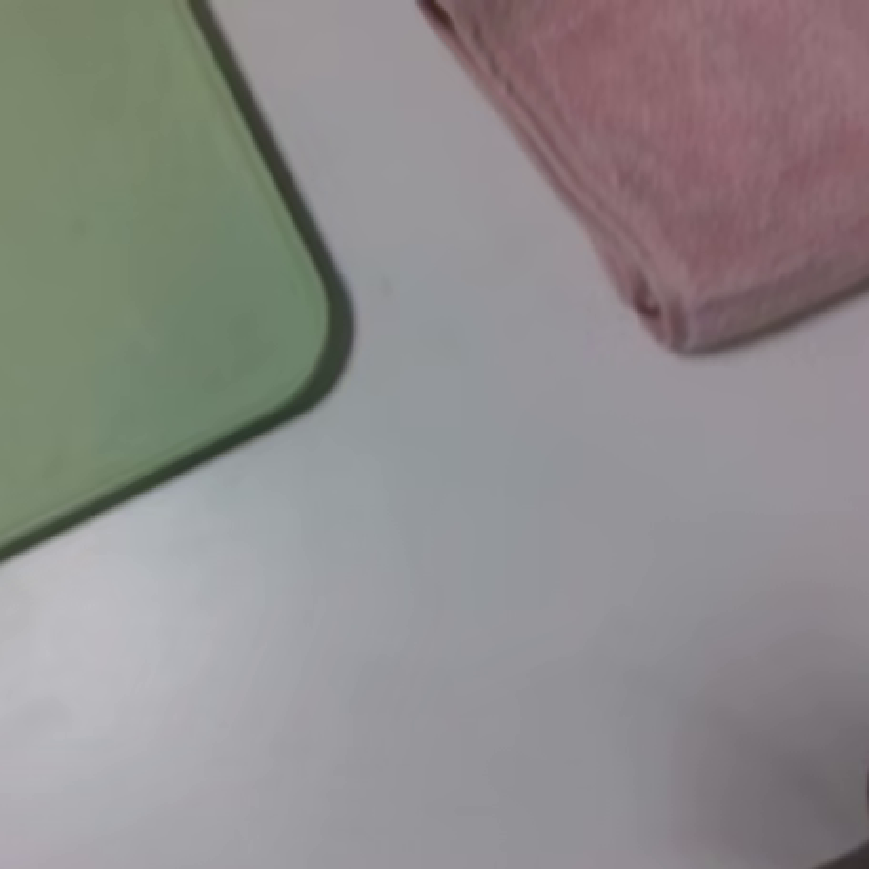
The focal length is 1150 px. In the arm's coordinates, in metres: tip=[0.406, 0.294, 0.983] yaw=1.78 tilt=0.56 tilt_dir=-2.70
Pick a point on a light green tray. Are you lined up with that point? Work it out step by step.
Light green tray: at (27, 277)
Going straight down, the gripper lands at: (471, 663)
Error right in the picture ≈ -0.155 m
Error up in the picture ≈ 0.136 m
Picture right, in the arm's axes = (cos(yaw), sin(yaw)) = (cos(1.78), sin(1.78)) = (-0.208, 0.978)
Picture up, in the arm's axes = (-sin(yaw), cos(yaw)) = (-0.978, -0.208)
Move = error right × picture right + error up × picture up = -0.155 × (-0.208, 0.978) + 0.136 × (-0.978, -0.208) = (-0.101, -0.180) m
Target = tip + move = (0.406, 0.294) + (-0.101, -0.180) = (0.305, 0.114) m
Length of the move = √((-0.101)² + (-0.180)²) = 0.206 m
Lined up (within 0.02 m)? 0.206 ≥ 0.02, so no
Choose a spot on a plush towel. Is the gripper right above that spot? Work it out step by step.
Plush towel: at (747, 151)
Going straight down, the gripper lands at: (471, 663)
Error right in the picture ≈ 0.089 m
Error up in the picture ≈ 0.157 m
Picture right, in the arm's axes = (cos(yaw), sin(yaw)) = (cos(1.78), sin(1.78)) = (-0.208, 0.978)
Picture up, in the arm's axes = (-sin(yaw), cos(yaw)) = (-0.978, -0.208)
Move = error right × picture right + error up × picture up = 0.089 × (-0.208, 0.978) + 0.157 × (-0.978, -0.208) = (-0.172, 0.054) m
Target = tip + move = (0.406, 0.294) + (-0.172, 0.054) = (0.234, 0.348) m
Length of the move = √((-0.172)² + 0.054²) = 0.180 m
Lined up (within 0.02 m)? 0.180 ≥ 0.02, so no
